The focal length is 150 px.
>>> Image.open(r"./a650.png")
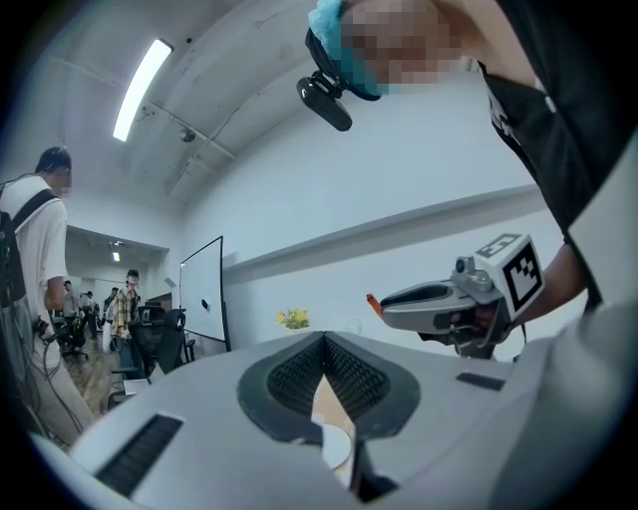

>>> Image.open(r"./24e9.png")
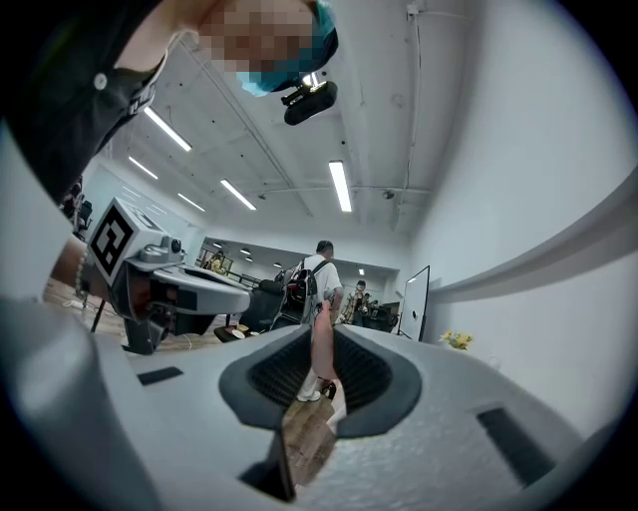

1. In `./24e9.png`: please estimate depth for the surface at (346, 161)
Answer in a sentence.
The camera is separated from the surface at (346, 161) by 8.1 ft.
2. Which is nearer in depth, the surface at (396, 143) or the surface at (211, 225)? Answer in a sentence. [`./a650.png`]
Between the surface at (396, 143) and the surface at (211, 225), the one closer to the camera is the surface at (396, 143).
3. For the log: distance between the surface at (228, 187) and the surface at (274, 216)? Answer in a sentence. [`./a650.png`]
As the crow flies, the surface at (228, 187) to the surface at (274, 216) is 3.3 ft.
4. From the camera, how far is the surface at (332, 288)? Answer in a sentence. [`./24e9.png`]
Relative to the camera, the surface at (332, 288) sits at a depth of 4.4 ft.
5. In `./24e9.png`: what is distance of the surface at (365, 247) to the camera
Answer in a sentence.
In camera coordinates, the surface at (365, 247) has a depth of 12.5 ft.
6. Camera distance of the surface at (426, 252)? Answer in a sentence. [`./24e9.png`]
The distance from the camera to the surface at (426, 252) comes out to 6.9 ft.
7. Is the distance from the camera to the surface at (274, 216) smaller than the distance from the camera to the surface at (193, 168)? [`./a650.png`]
Yep.
